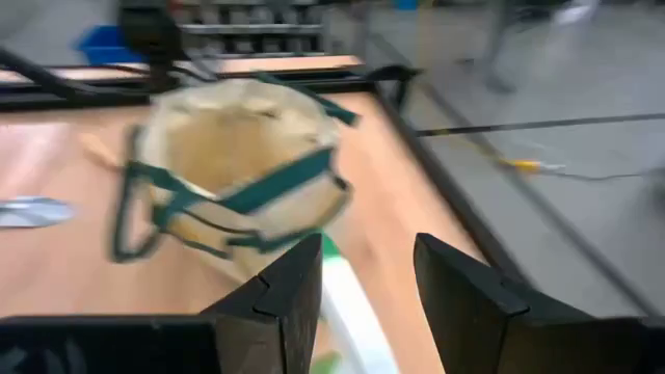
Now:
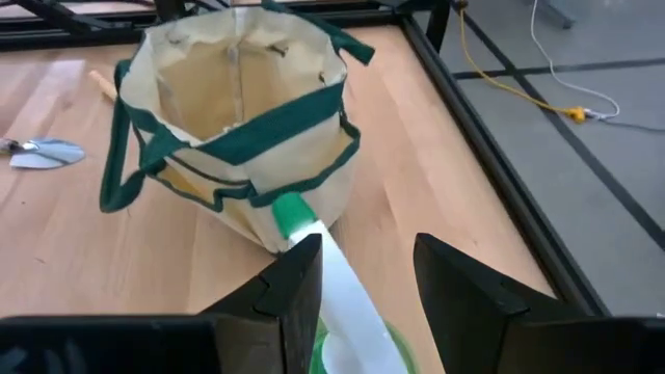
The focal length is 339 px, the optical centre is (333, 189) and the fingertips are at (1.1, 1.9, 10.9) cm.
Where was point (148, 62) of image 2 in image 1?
[161, 126]
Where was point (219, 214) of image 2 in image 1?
[224, 262]
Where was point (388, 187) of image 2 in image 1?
[370, 234]
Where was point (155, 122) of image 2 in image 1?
[171, 179]
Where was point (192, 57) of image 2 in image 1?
[198, 122]
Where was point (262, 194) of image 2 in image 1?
[266, 242]
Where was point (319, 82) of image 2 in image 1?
[311, 143]
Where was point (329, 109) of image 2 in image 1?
[325, 166]
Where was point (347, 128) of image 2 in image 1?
[337, 182]
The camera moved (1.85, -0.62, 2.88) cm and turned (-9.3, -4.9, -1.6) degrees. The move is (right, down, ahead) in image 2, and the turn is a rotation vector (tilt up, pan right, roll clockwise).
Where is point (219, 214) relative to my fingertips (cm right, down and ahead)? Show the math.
In image 1: (224, 262)
Lens distortion: small
With the camera's turn undone = (224, 262) rotated by (9.3, 4.9, 1.6) degrees = (256, 202)
Parallax in x = 256 - 219 = 37 px
Pixels from centre = 256 - 333 = -77 px
Depth = (focal length * move right - pixels from centre * move ahead) / parallax = (339 * 1.85 - (-77) * 2.88) / 37 = (627.15 - (-221.76)) / 37 = 848.91 / 37 = 22.9 cm
Right of the camera = (x - centre x) * depth / focal length = (219 - 333) * 22.9 / 339 = -7.7 cm
Down from the camera = (y - centre y) * depth / focal length = (214 - 189) * 22.9 / 339 = 1.7 cm
From the fingertips = (right, down, depth) - fingertips = (-7.7, 1.7, 22.9) - (1.1, 1.9, 10.9) = (-8.8, -0.2, 12.0) cm
Between the fingers? no
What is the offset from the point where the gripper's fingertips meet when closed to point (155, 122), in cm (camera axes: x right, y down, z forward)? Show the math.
In image 1: (171, 179)
Lens distortion: small
With the camera's turn undone = (171, 179) rotated by (9.3, 4.9, 1.6) degrees = (204, 120)
Parallax in x = 204 - 155 = 49 px
Pixels from centre = 204 - 333 = -129 px
Depth = (focal length * move right - pixels from centre * move ahead) / parallax = (339 * 1.85 - (-129) * 2.88) / 49 = (627.15 - (-371.52)) / 49 = 998.67 / 49 = 20.4 cm
Right of the camera: about -10.9 cm
Down from the camera: about -4.1 cm
From the fingertips = (right, down, depth) - fingertips = (-10.9, -4.1, 20.4) - (1.1, 1.9, 10.9) = (-12.0, -6.0, 9.5) cm
Between the fingers? no
